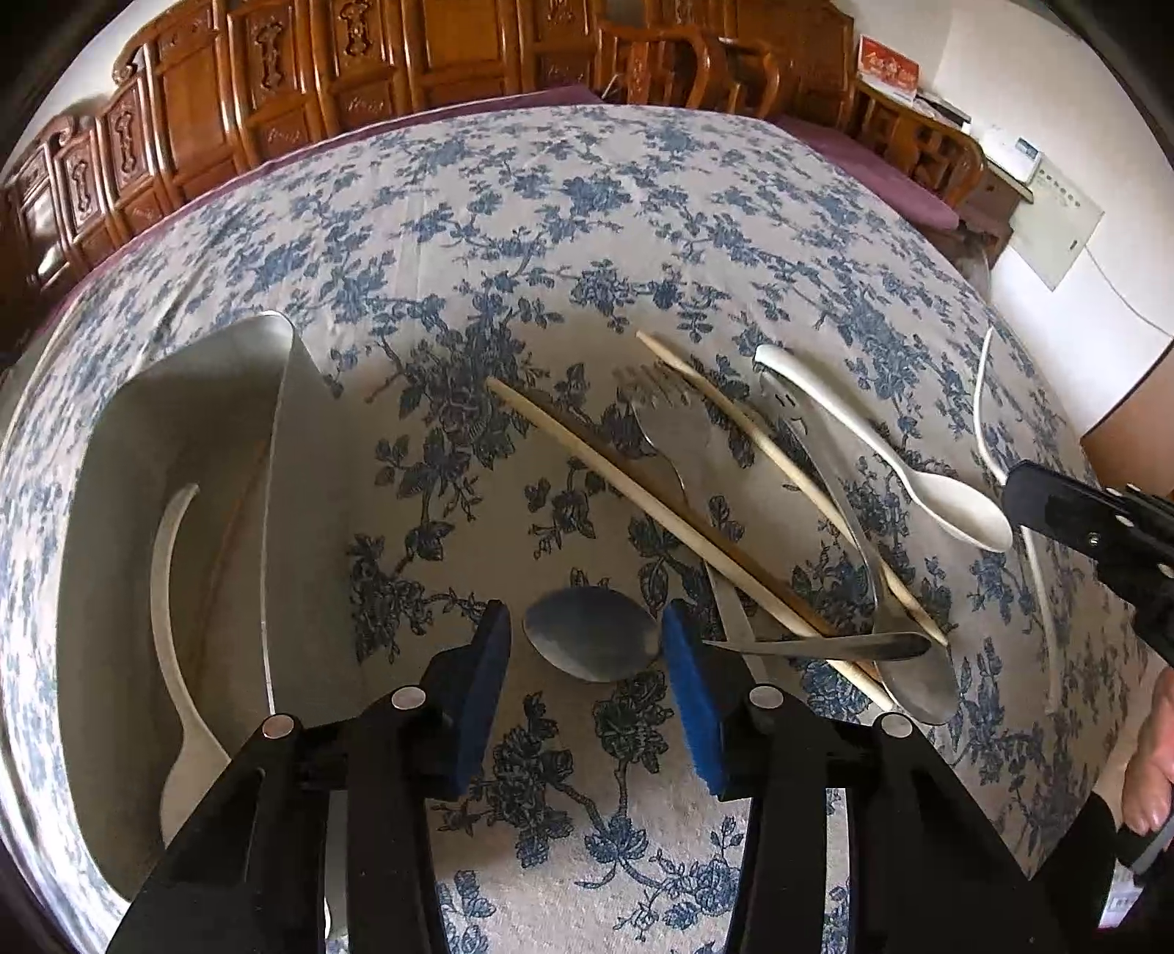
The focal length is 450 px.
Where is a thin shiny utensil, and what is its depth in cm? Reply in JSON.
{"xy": [596, 634], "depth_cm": 12.4}
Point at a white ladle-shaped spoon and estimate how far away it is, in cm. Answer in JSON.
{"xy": [968, 514], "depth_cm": 16.3}
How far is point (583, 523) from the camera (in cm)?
15.7
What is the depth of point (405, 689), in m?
0.077
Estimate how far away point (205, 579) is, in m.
0.136
